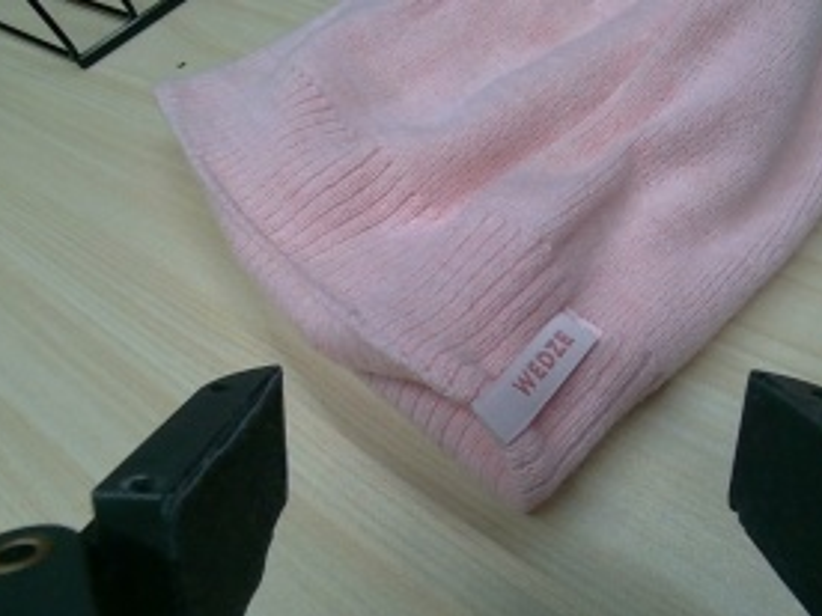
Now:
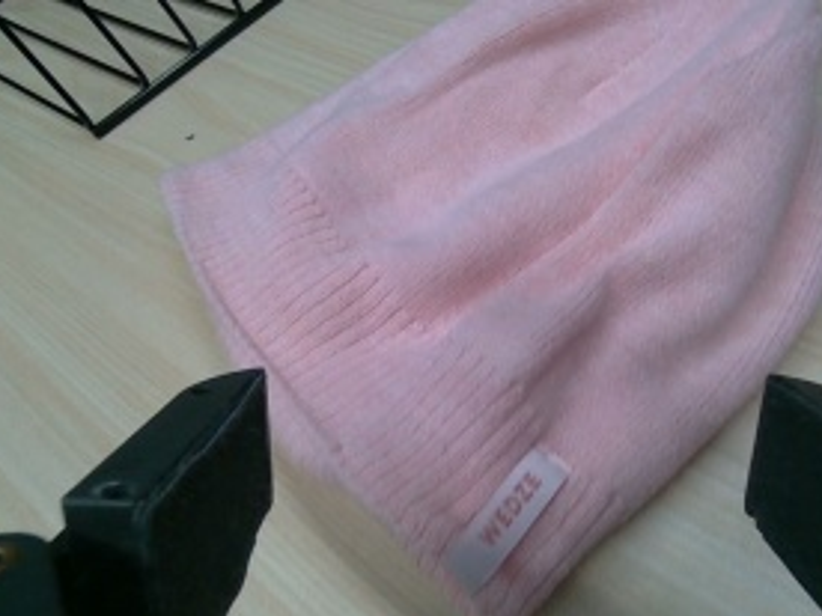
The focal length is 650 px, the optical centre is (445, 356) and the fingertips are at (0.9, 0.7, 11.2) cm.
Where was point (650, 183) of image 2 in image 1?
[670, 59]
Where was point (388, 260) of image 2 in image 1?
[400, 143]
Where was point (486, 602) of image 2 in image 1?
[521, 453]
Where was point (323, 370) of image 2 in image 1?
[335, 253]
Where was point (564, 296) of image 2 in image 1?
[586, 167]
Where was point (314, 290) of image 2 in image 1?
[323, 174]
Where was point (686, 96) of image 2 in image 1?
out of view
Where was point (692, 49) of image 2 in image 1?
out of view
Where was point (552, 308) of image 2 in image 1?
[576, 176]
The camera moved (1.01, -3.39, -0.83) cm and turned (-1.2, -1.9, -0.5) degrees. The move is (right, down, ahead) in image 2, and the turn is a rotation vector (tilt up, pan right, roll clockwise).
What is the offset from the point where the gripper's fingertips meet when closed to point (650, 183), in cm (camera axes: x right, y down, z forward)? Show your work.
Same point in image 1: (670, 59)
Lens distortion: small
Without the rotation = (670, 59) rotated by (1.2, 1.9, 0.5) degrees = (700, 41)
Shift in y = 41 − 183 = -142 px
Pixels from centre = 41 − 356 = -315 px
Depth = (focal length × move down − pixels from centre × move ahead) / shift = (650 × (-3.39) − (-315) × (-0.83)) / (-142) = (-2203.5 − 261.45) / (-142) = -2464.95 / (-142) = 17.4 cm
Right of the camera = (x − centre x) × depth / focal length = (650 − 445) × 17.4 / 650 = 5.5 cm
Down from the camera = (y − centre y) × depth / focal length = (183 − 356) × 17.4 / 650 = -4.6 cm
From the fingertips = (right, down, depth) − fingertips = (5.5, -4.6, 17.4) − (0.9, 0.7, 11.2) = (4.6, -5.3, 6.2) cm
Between the fingers? no
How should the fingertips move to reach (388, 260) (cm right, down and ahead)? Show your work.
Same point in image 1: (400, 143)
Lens distortion: small
Without the rotation = (400, 143) rotated by (1.2, 1.9, 0.5) degrees = (423, 128)
Shift in y = 128 − 260 = -132 px
Pixels from centre = 128 − 356 = -228 px
Depth = (focal length × move down − pixels from centre × move ahead) / shift = (650 × (-3.39) − (-228) × (-0.83)) / (-132) = (-2203.5 − 189.24) / (-132) = -2392.74 / (-132) = 18.1 cm
Right of the camera = (x − centre x) × depth / focal length = (388 − 445) × 18.1 / 650 = -1.6 cm
Down from the camera = (y − centre y) × depth / focal length = (260 − 356) × 18.1 / 650 = -2.7 cm
From the fingertips = (right, down, depth) − fingertips = (-1.6, -2.7, 18.1) − (0.9, 0.7, 11.2) = (-2.5, -3.4, 6.9) cm
Between the fingers? no
